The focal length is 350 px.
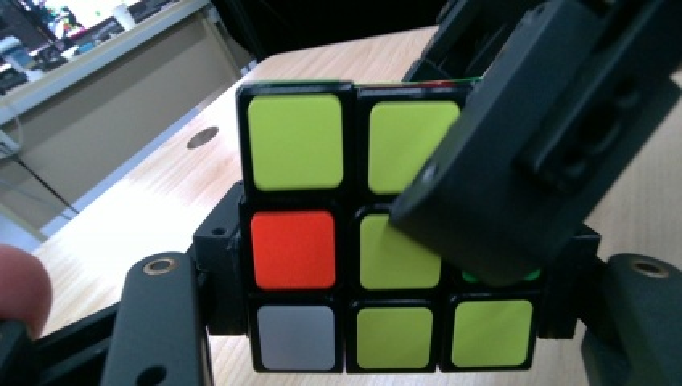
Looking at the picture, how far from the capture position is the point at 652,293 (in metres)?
0.06

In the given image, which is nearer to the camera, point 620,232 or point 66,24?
point 620,232

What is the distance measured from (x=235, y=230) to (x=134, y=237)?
12.94 inches

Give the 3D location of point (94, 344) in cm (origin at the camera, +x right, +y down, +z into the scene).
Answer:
(-4.6, 2.8, 6.4)

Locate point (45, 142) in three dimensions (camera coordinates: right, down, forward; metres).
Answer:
(-1.050, -0.181, 1.232)

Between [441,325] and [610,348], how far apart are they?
3.0cm

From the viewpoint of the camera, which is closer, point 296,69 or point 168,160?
point 168,160

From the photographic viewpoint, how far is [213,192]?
14.04 inches

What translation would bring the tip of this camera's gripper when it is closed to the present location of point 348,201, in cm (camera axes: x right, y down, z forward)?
(-0.8, -0.6, -4.3)

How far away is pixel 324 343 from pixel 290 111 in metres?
0.05

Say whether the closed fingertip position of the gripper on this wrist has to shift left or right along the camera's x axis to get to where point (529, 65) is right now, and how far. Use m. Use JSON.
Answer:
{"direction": "right", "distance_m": 0.021}

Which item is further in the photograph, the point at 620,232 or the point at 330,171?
the point at 620,232

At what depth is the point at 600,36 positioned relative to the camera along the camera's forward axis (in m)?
0.06

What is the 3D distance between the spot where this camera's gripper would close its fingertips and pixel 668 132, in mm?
218

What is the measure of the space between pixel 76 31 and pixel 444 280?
1.88m

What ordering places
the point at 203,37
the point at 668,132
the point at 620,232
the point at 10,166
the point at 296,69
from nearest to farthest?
the point at 620,232 → the point at 668,132 → the point at 296,69 → the point at 10,166 → the point at 203,37

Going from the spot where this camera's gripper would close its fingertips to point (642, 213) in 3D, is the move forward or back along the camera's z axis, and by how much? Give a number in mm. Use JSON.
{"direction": "forward", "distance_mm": 67}

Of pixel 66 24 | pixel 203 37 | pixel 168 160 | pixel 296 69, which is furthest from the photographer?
pixel 203 37

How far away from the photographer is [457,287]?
2.90 inches

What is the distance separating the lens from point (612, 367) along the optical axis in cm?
6.1

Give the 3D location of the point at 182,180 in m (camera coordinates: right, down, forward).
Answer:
(-0.182, -0.014, 0.401)

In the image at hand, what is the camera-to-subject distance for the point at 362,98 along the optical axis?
0.214 feet

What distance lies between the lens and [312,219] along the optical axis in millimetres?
71

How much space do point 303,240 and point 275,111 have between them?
26 millimetres

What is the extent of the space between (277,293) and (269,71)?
56.4 cm

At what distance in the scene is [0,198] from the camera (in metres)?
1.17

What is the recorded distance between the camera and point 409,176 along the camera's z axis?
69 mm
